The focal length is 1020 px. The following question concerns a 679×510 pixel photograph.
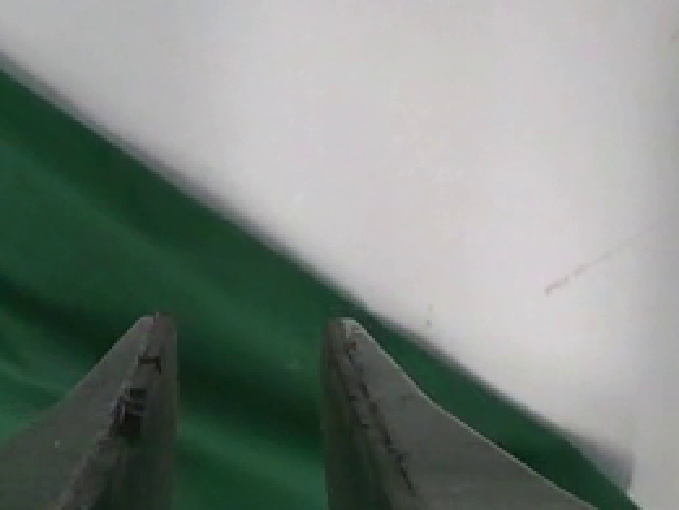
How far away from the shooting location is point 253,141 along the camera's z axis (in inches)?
12.13

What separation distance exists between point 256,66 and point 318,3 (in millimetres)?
26

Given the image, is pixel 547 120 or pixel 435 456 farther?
pixel 547 120

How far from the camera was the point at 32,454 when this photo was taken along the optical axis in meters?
0.091

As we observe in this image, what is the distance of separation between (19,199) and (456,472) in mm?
246

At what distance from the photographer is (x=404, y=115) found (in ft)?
0.996

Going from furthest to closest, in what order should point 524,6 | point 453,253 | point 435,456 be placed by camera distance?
point 453,253 > point 524,6 > point 435,456

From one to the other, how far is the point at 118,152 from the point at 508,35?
12.0 cm

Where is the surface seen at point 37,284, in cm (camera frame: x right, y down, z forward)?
(-9.7, 1.0, 32.1)

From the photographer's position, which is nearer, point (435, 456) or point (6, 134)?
point (435, 456)

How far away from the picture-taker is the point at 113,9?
11.44 inches

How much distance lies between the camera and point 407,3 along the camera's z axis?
28.9 cm

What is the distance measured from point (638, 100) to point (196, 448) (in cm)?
18.0

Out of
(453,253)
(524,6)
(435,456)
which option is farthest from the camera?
(453,253)

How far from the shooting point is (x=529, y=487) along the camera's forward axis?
87 mm

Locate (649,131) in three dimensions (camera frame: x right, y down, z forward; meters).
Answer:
(0.090, -0.036, 0.305)

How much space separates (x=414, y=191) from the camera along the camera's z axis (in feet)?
1.031

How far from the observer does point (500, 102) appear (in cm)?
30.2

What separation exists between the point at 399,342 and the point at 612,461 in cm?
8.7

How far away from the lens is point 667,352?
33.8cm

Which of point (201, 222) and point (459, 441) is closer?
point (459, 441)

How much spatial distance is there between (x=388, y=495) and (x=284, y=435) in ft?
0.859

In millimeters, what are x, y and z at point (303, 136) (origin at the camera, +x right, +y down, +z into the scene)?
(-11, -36, 307)
